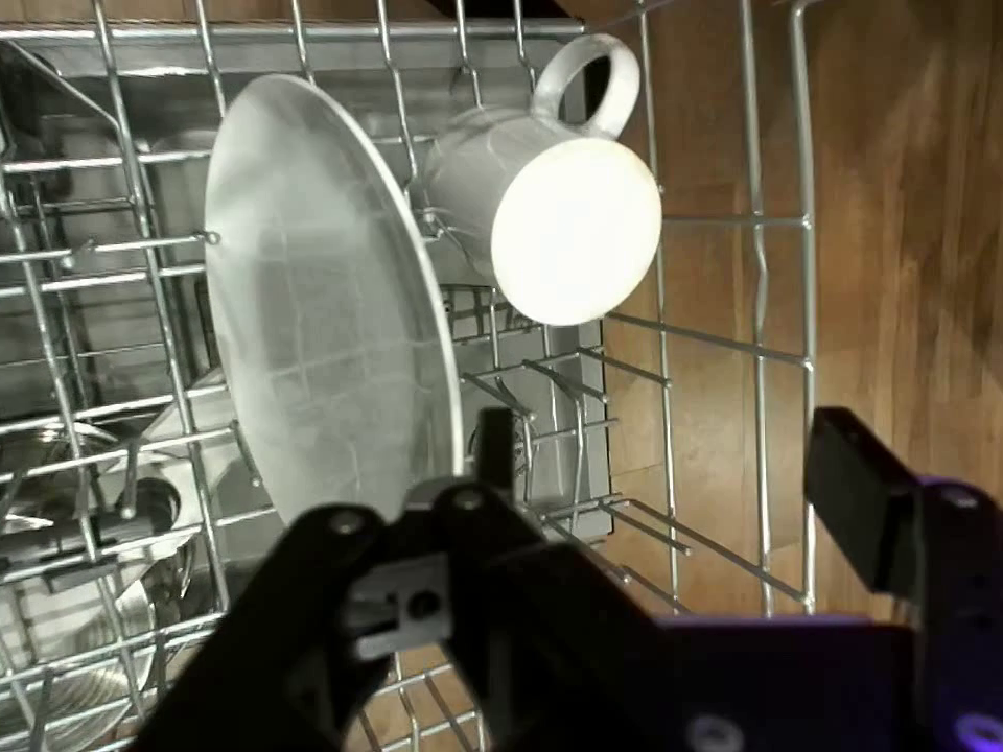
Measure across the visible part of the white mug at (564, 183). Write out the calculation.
Actual size ≈ 9.8 cm
Edges: (516, 110), (633, 288)
Apparent size = √((633 − 516)² + (288 − 110)²) = 213 px
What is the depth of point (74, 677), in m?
0.365
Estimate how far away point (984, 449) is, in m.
1.535
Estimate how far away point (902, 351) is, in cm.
138.4
